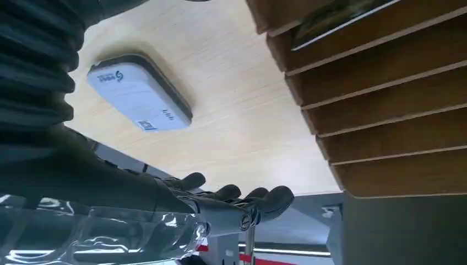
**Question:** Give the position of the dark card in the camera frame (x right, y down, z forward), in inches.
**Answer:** (1.8, -2.0, 4.1)

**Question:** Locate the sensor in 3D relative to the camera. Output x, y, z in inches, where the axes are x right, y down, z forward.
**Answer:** (-4.9, -2.2, 12.1)

